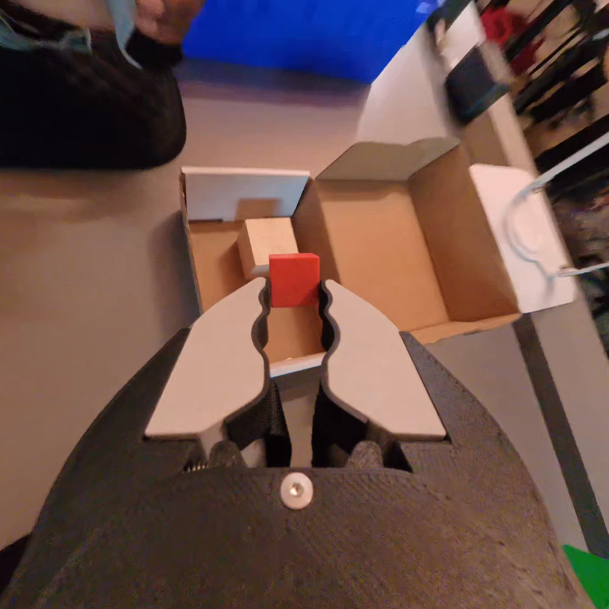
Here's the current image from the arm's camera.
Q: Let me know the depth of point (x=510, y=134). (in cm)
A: 48.8 cm
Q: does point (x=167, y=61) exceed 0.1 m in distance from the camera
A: yes
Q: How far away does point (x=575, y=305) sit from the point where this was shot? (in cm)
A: 44.5 cm
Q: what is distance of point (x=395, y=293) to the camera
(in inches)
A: 9.5 in
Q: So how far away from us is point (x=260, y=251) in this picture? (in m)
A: 0.216 m
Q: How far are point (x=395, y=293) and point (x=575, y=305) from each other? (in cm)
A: 40.0 cm
